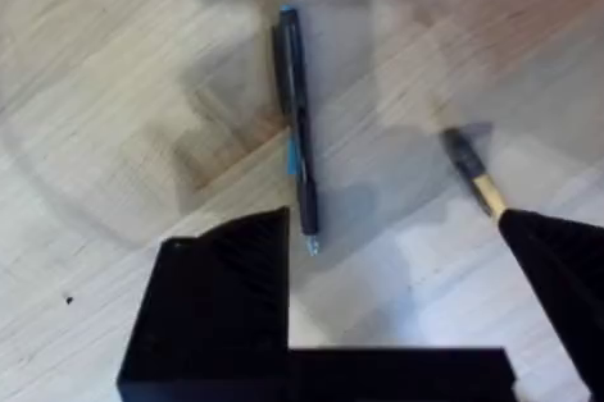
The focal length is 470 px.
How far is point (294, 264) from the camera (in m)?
0.295
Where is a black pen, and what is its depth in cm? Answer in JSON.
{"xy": [295, 122], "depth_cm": 26.0}
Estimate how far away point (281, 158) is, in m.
0.272
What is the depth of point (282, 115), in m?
0.264
